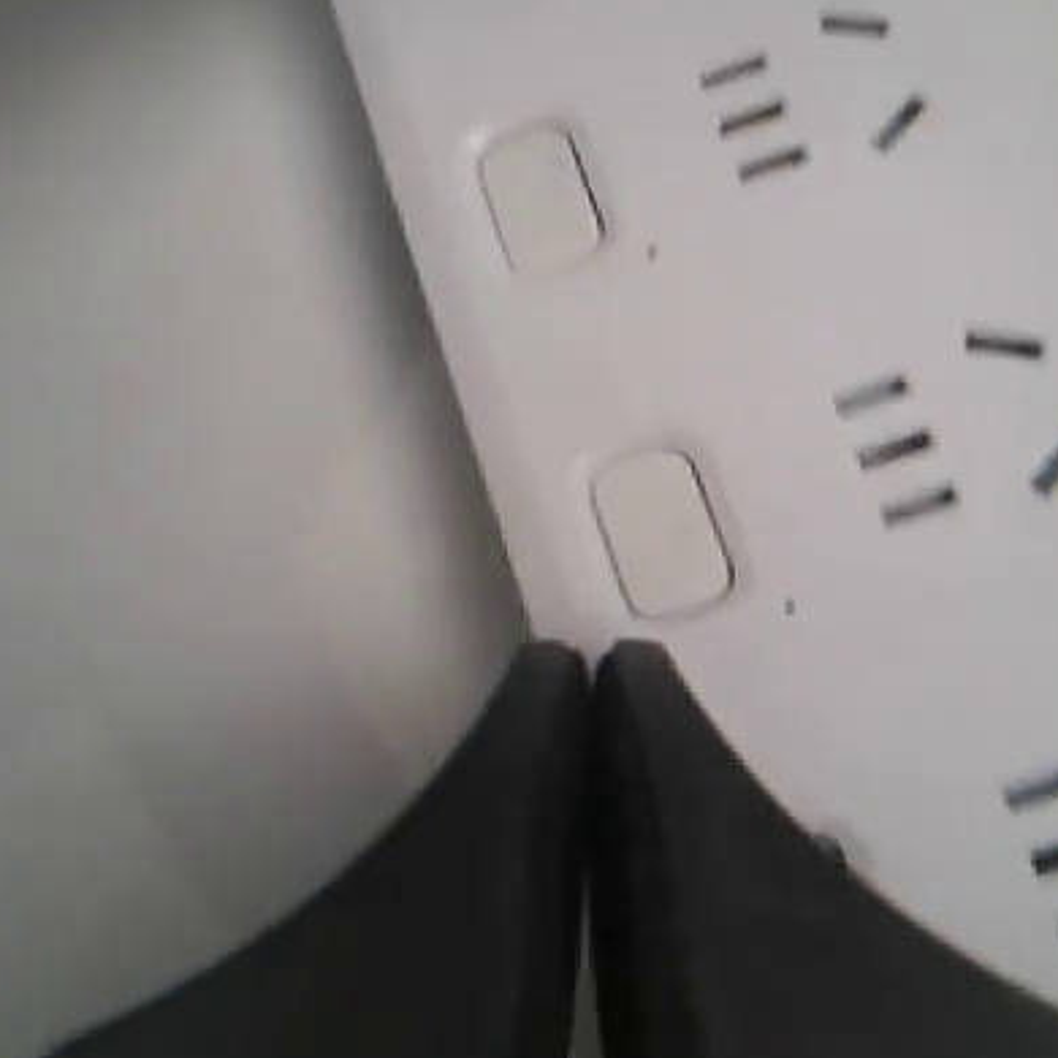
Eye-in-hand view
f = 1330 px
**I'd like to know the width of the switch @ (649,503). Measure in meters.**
0.011 meters.

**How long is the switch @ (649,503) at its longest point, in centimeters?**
1.7 centimeters.

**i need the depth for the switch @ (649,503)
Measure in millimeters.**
139 millimeters.

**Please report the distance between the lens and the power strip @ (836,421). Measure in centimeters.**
13.9 centimeters.

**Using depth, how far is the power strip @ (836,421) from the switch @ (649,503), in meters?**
0.021 meters.

